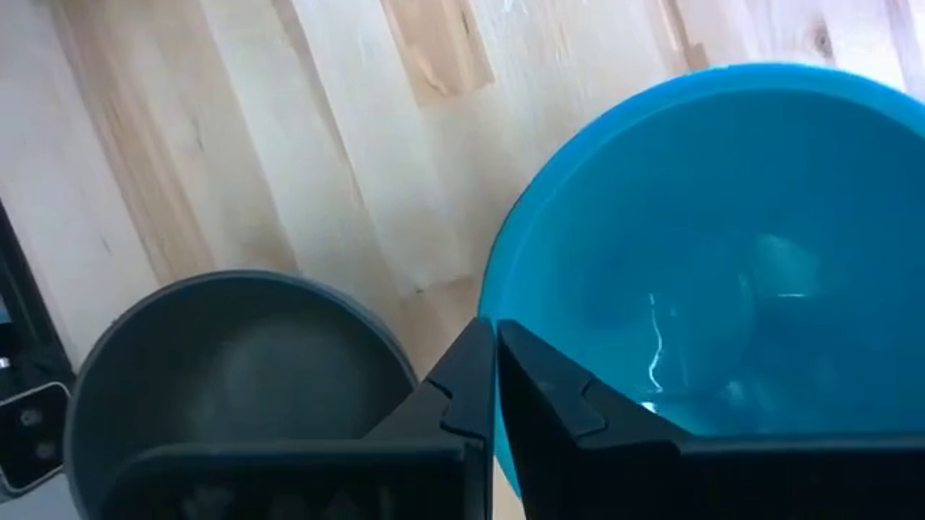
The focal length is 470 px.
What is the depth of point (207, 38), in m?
0.247
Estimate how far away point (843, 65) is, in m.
0.249
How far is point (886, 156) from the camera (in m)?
0.135
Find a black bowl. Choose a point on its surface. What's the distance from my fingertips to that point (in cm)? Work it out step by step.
Where the fingertips would meet: at (507, 339), depth: about 10.9 cm
Black bowl: at (246, 358), depth: about 23.8 cm
Ahead = object depth - fingertip depth = 23.8 - 10.9 = 12.9 cm
Right of the fingertips: about -12.0 cm
Down from the fingertips: about 3.2 cm
Distance = sqrt(ahead^2 + right^2 + down^2) = sqrt(12.9^2 + (-12.0)^2 + 3.2^2) = 17.9 cm
